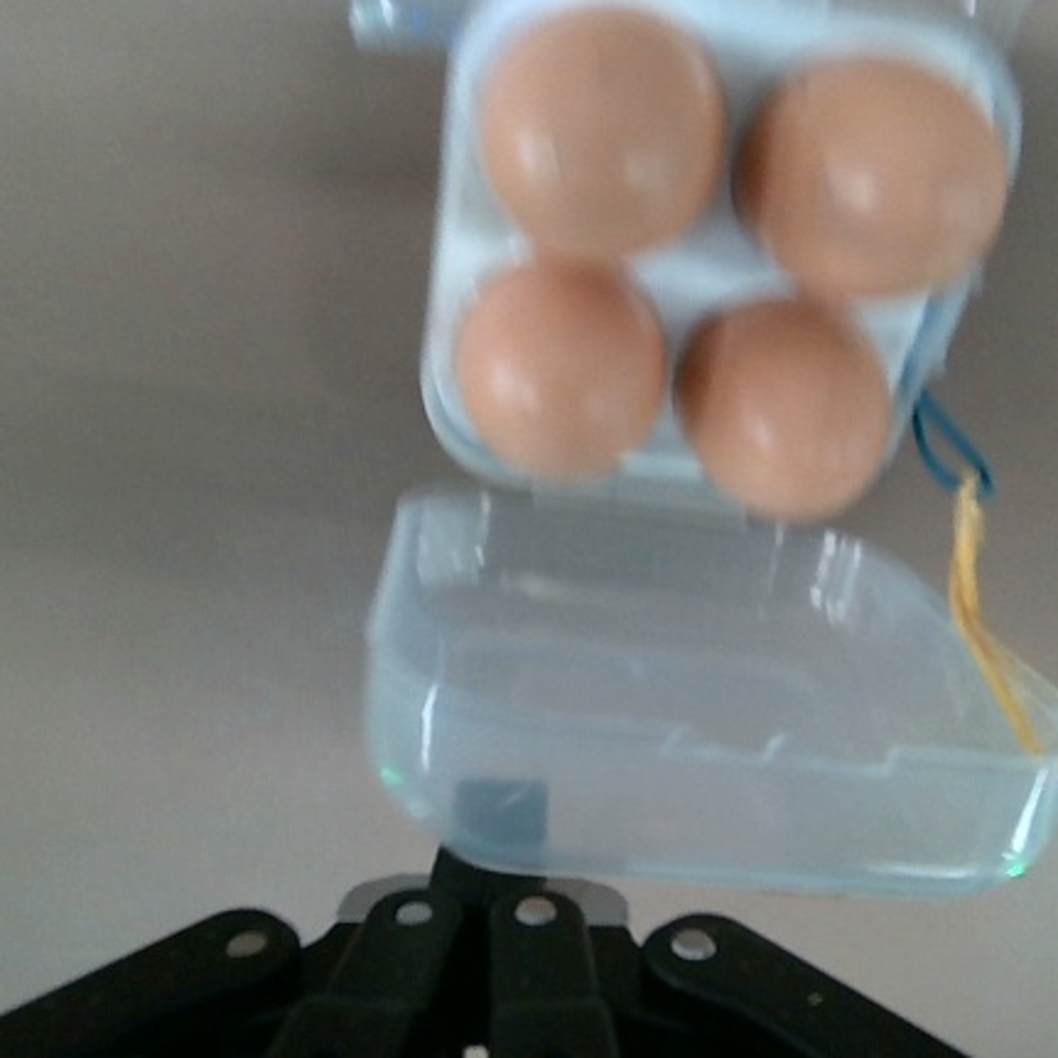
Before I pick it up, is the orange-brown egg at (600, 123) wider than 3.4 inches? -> no
